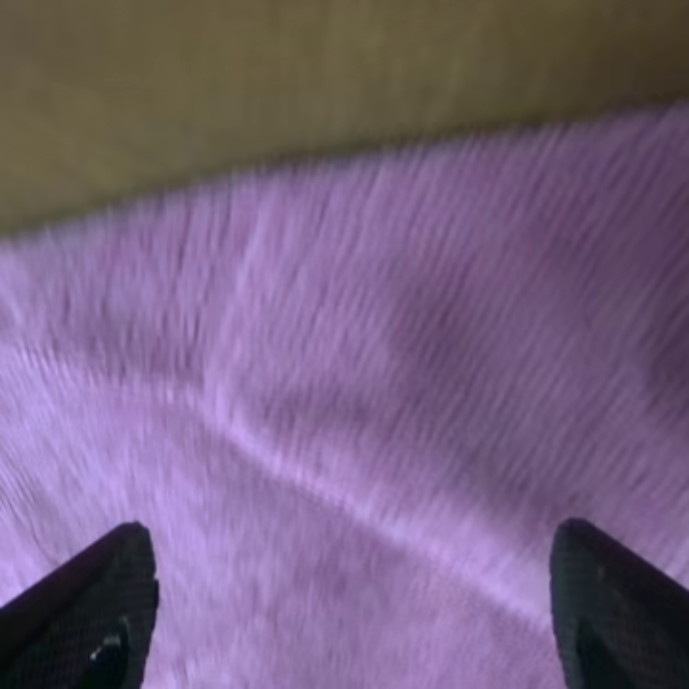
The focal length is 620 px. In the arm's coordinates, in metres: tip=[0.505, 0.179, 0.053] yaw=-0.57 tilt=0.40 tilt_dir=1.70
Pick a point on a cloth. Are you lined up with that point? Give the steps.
Cloth: pixel (347, 364)
Where the gripper would land: (410, 455)
Offset right in the picture: about -0.016 m
Offset up in the picture: about 0.022 m
Picture right, in the arm's axes = (cos(yaw), sin(yaw)) = (cos(-0.57), sin(-0.57)) = (0.842, -0.540)
Picture up, in the arm's axes = (-sin(yaw), cos(yaw)) = (0.540, 0.842)
Move = offset right * picture right + offset up * picture up = -0.016 * (0.842, -0.540) + 0.022 * (0.540, 0.842) = (-0.002, 0.027) m
Goal = tip + move = (0.505, 0.179) + (-0.002, 0.027) = (0.503, 0.206) m
Distance to move = sqrt((-0.002)^2 + 0.027^2) = 0.027 m
Lined up (within 0.02 m)? 0.027 >= 0.02, so no
